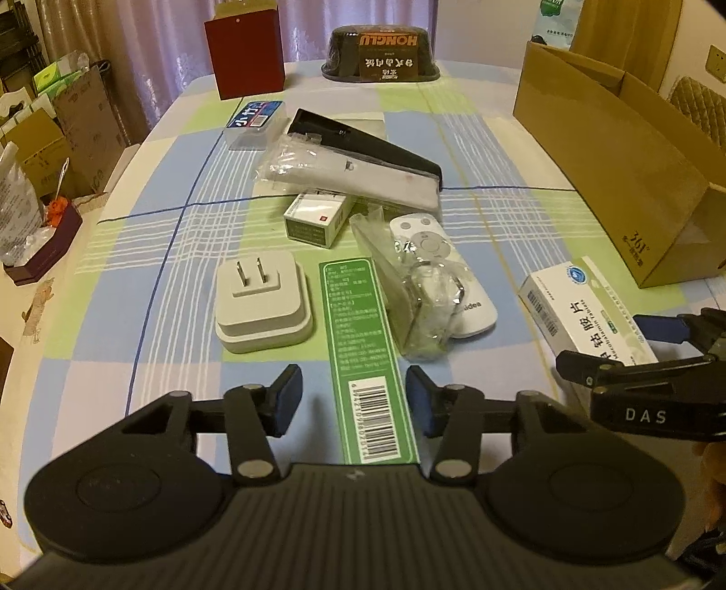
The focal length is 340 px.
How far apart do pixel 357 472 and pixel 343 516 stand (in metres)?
0.012

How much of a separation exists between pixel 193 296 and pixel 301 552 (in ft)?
0.767

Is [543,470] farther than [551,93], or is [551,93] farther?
[551,93]

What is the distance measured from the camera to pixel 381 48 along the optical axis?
0.441m

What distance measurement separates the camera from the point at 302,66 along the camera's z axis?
0.539 metres

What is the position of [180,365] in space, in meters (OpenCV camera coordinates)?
(-0.119, 0.051, 0.205)

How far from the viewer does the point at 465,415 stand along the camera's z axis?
0.276 ft

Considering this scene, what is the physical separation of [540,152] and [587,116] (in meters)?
0.101

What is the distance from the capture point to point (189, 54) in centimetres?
107.0

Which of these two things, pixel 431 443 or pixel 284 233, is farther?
pixel 284 233

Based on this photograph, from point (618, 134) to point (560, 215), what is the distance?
0.110 meters

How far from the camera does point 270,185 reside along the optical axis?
12.50 inches

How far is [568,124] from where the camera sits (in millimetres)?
301

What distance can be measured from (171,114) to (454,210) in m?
0.474

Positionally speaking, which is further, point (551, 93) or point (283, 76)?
point (283, 76)

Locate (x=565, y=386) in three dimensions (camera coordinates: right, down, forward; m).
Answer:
(0.141, 0.065, 0.190)

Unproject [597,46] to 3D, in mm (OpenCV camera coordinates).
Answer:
(596, -600, 504)

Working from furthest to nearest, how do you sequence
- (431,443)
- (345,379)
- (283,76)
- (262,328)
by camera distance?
(283,76) → (262,328) → (431,443) → (345,379)

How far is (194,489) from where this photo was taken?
50 millimetres

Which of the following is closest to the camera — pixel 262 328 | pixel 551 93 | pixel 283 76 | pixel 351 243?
pixel 262 328

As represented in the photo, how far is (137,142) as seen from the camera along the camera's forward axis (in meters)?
1.341

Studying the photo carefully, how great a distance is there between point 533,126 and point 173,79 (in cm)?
149.2

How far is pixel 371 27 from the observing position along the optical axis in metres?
0.439
